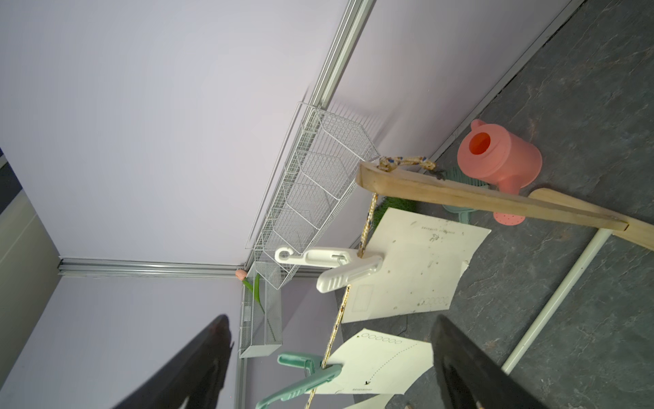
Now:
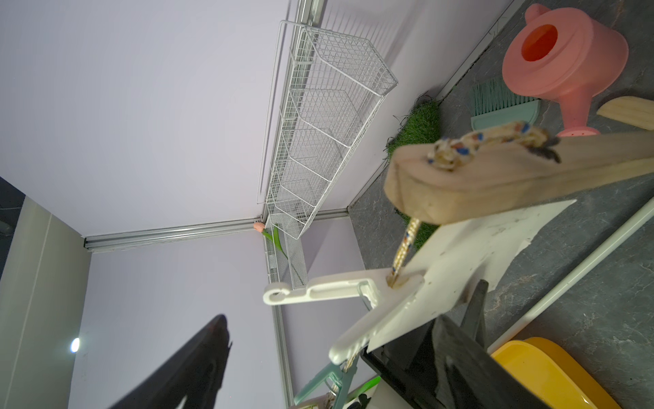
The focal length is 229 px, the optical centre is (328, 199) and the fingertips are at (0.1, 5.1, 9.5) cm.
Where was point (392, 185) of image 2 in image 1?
[358, 175]
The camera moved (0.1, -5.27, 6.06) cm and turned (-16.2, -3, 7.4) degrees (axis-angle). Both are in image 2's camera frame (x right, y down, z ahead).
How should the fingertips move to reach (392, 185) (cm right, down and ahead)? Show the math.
Match in image 1: (358, 175)
Lens distortion: small
Without the rotation = (358, 175) rotated by (16.2, 3, -7.4) degrees = (365, 100)
Shift in y = 100 - 185 = -85 px
Pixels from centre = 100 - 199 = -99 px
Depth = (focal length * move down - pixels from centre * move ahead) / shift = (229 * (-5.27) - (-99) * 6.06) / (-85) = (-1206.83 - (-599.94)) / (-85) = -606.89 / (-85) = 7.1 cm
Right of the camera = (x - centre x) * depth / focal length = (392 - 328) * 7.1 / 229 = 2.0 cm
Down from the camera = (y - centre y) * depth / focal length = (185 - 199) * 7.1 / 229 = -0.4 cm
From the fingertips = (right, down, depth) - fingertips = (2.0, -0.4, 7.1) - (0.1, 5.1, 9.5) = (1.9, -5.5, -2.4) cm
Between the fingers? no
